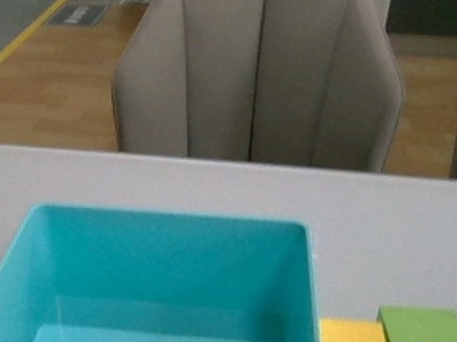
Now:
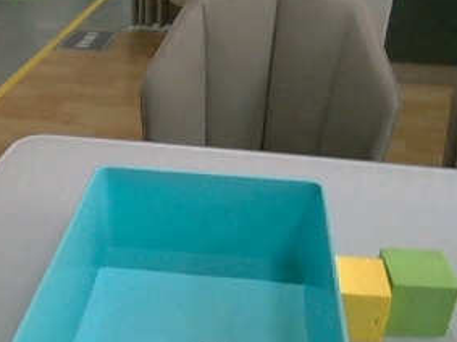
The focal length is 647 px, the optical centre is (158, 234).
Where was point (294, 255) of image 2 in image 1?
[275, 306]
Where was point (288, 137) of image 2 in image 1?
[277, 139]
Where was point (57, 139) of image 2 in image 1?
[11, 148]
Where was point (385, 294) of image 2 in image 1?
out of view
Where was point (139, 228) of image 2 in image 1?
[88, 273]
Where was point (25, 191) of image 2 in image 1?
out of view
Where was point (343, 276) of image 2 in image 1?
out of view
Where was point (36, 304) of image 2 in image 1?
out of view
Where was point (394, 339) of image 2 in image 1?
out of view
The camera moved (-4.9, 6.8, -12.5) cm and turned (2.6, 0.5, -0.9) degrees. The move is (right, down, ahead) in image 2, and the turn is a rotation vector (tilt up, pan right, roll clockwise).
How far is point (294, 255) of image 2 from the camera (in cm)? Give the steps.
Match in image 1: (275, 306)
Lens distortion: small
Without the rotation = (275, 306) rotated by (-2.6, -0.5, 0.9) degrees = (268, 338)
Disparity in y = 338 - 255 = 83 px
Pixels from centre = 338 - 234 = 104 px
Depth = (focal length * move down - pixels from centre * move ahead) / disparity = (647 * 6.8 - 104 * (-12.5)) / 83 = (4399.6 - (-1300)) / 83 = 5699.6 / 83 = 68.7 cm
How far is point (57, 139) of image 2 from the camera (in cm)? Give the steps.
Match in image 1: (11, 148)
Lens distortion: small
Without the rotation = (11, 148) rotated by (-2.6, -0.5, 0.9) degrees = (7, 175)
Disparity in x = 7 - 57 = -50 px
Pixels from centre = 7 - 158 = -151 px
Depth = (focal length * move right - pixels from centre * move ahead) / disparity = (647 * (-4.9) - (-151) * (-12.5)) / (-50) = (-3170.3 - 1887.5) / (-50) = -5057.8 / (-50) = 101.2 cm
